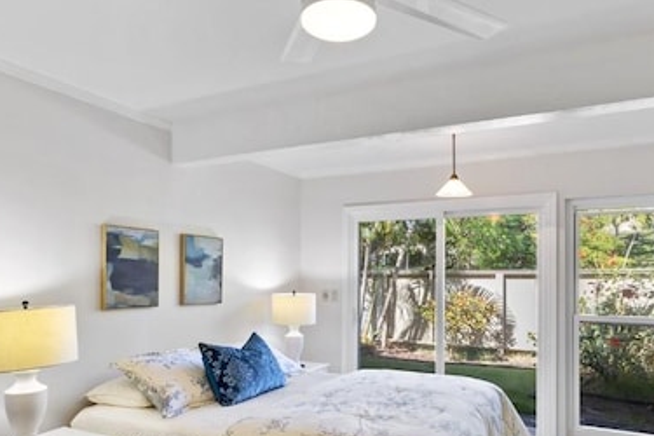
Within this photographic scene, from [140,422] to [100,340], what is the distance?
72cm

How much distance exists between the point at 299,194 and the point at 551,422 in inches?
123

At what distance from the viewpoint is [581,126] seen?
3.49 meters

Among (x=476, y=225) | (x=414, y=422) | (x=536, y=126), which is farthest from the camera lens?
(x=476, y=225)

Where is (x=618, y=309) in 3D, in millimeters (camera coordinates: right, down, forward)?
(2287, 727, 3785)

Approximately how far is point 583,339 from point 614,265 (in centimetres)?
63

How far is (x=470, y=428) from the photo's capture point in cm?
226

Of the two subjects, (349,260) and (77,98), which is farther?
(349,260)

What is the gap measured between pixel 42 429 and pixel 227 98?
218 cm

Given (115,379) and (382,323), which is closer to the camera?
(115,379)

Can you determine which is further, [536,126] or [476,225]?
[476,225]

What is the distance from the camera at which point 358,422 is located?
85.3 inches

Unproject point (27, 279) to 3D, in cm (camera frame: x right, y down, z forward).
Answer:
(-159, 34, 266)

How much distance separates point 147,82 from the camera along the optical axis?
115 inches

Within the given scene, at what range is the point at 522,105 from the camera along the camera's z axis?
2493 millimetres

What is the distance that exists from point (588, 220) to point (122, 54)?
11.5 feet

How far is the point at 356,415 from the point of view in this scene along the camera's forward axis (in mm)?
2278

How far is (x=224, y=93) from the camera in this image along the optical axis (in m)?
3.07

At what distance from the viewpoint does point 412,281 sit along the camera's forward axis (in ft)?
15.2

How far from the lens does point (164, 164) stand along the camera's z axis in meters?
3.59

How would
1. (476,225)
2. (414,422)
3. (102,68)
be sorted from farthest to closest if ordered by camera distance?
1. (476,225)
2. (102,68)
3. (414,422)

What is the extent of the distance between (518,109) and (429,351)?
2628 millimetres

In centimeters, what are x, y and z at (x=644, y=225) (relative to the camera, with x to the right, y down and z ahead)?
(244, 7, 378)
